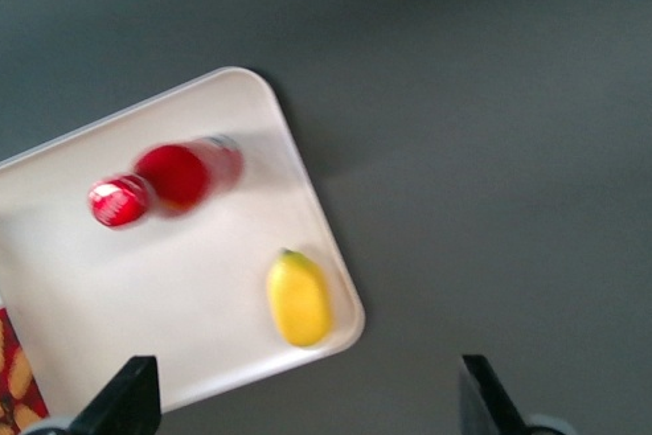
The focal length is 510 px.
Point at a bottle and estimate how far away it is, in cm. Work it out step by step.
Position in the image: (175, 176)
Edge pixels: (158, 146), (173, 213)
Span in the image = sqrt((173 - 158)^2 + (213 - 146)^2) = 69 px
True span: about 4.3 cm
Depth = focal length * true span / span in the image = 510 * 4.3 / 69 = 31.8 cm
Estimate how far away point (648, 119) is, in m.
0.43
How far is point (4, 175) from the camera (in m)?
0.45
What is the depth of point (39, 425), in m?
0.46
